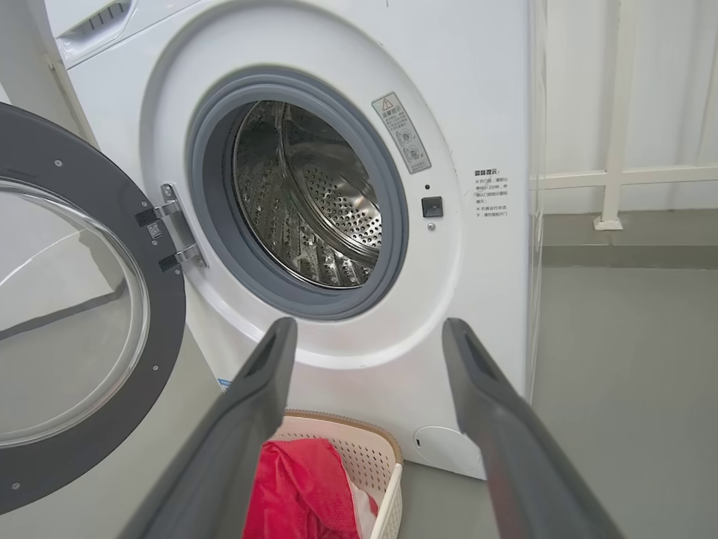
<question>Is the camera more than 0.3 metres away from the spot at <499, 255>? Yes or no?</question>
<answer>Yes.</answer>
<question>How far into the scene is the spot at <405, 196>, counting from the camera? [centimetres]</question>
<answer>Approx. 39.2 centimetres.</answer>
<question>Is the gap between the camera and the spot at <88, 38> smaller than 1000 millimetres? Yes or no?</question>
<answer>Yes.</answer>
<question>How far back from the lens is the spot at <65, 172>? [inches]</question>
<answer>Approx. 16.4 inches.</answer>
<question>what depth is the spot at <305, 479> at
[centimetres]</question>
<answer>Approx. 48.7 centimetres.</answer>
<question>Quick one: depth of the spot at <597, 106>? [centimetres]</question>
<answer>Approx. 92.4 centimetres.</answer>
